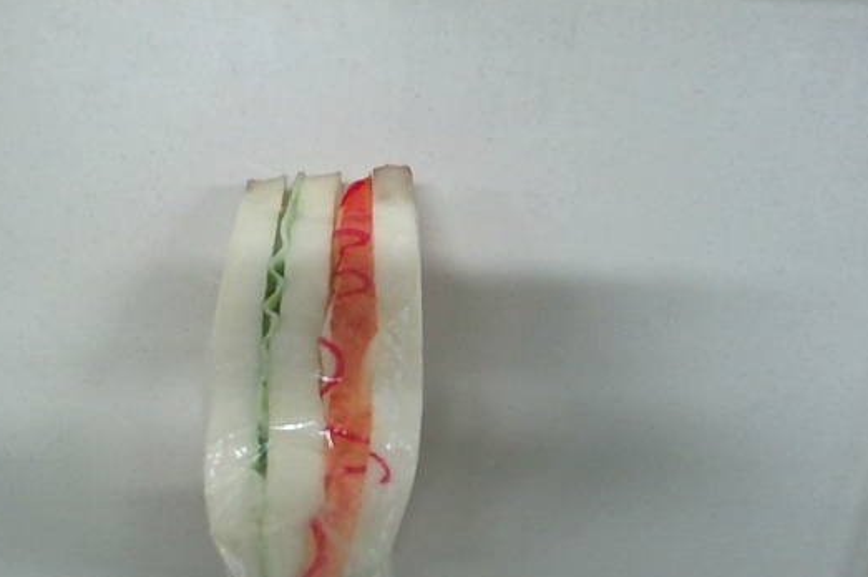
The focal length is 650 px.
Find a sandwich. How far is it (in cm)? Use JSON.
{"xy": [317, 413], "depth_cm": 13.4}
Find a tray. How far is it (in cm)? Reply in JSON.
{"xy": [649, 299], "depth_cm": 20.8}
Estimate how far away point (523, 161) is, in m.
0.194
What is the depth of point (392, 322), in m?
0.145
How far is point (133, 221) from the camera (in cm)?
19.8
